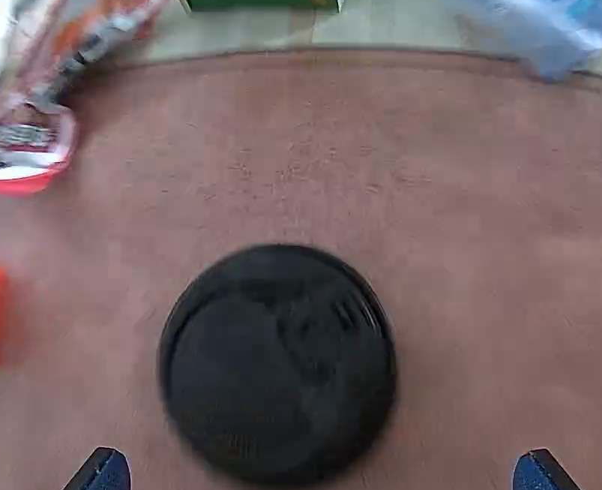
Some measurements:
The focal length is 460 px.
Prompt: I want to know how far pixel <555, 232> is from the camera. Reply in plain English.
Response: Roughly 175 mm from the viewpoint.

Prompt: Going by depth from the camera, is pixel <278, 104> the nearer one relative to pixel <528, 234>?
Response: No

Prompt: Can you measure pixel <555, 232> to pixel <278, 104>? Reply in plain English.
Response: roughly 137 mm

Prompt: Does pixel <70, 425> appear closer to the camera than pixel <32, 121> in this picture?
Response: Yes

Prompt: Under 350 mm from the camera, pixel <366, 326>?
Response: Yes

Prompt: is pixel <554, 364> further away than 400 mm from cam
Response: No

